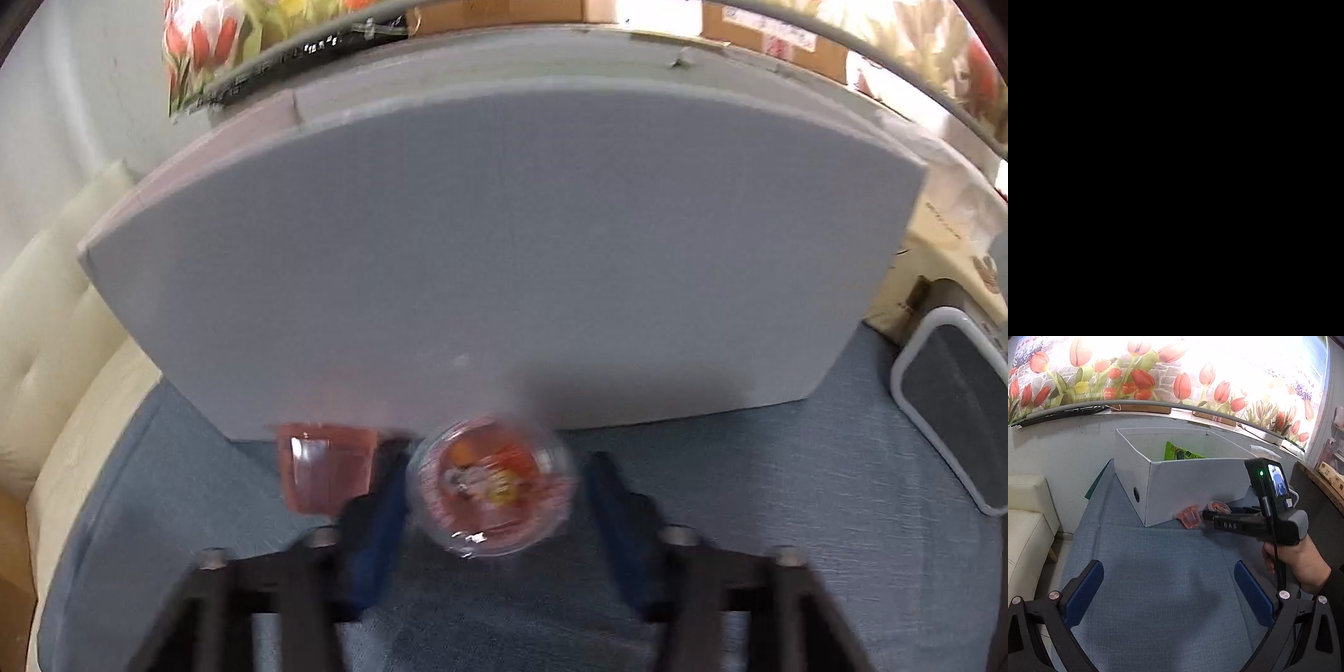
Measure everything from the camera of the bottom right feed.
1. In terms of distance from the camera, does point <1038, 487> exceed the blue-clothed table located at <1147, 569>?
Yep.
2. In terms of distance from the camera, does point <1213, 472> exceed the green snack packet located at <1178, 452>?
Nope.
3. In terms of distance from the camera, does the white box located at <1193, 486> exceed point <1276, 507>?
Yep.
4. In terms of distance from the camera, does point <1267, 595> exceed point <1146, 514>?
Nope.
